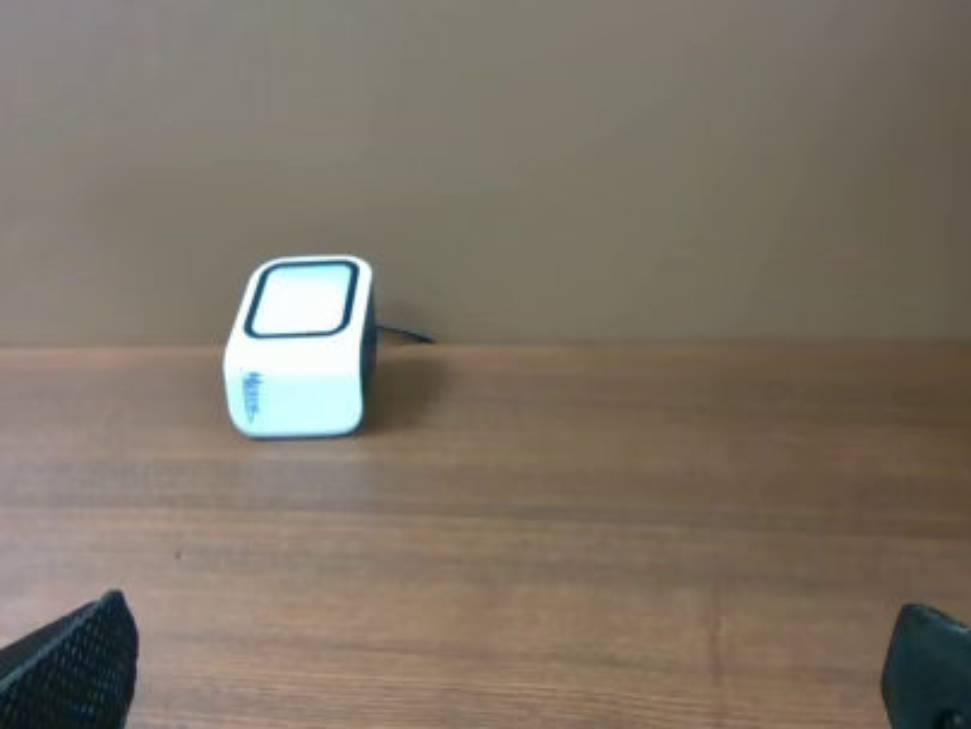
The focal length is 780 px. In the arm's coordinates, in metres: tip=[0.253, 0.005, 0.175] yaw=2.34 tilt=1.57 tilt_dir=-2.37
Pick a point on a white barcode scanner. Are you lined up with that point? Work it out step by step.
White barcode scanner: at (303, 334)
Where the gripper would land if it went straight down: below the image
Offset right in the image ≈ -0.146 m
Offset up in the image ≈ 0.399 m
Image right, in the arm's axes = (cos(yaw), sin(yaw)) = (cos(2.34), sin(2.34)) = (-0.696, 0.718)
Image up, in the arm's axes = (-sin(yaw), cos(yaw)) = (-0.718, -0.696)
Move = offset right × image right + offset up × image up = -0.146 × (-0.696, 0.718) + 0.399 × (-0.718, -0.696) = (-0.185, -0.383) m
Goal = tip + move = (0.253, 0.005) + (-0.185, -0.383) = (0.068, -0.378) m
Length of the move = √((-0.185)² + (-0.383)²) = 0.425 m
Lined up (within 0.02 m)? 0.425 ≥ 0.02, so no
